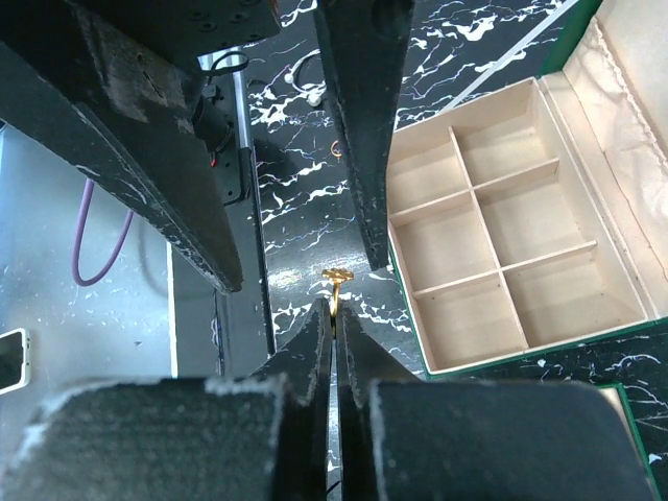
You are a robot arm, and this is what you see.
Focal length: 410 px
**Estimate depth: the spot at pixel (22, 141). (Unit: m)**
0.674

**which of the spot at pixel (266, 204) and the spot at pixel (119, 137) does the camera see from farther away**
spot at pixel (266, 204)

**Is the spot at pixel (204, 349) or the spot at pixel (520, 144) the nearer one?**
spot at pixel (520, 144)

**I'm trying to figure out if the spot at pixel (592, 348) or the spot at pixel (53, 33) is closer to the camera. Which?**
spot at pixel (53, 33)

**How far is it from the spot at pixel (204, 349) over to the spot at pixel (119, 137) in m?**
0.416

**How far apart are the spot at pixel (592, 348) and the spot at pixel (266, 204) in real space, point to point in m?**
0.366

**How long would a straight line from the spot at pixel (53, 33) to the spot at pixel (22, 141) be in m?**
0.775

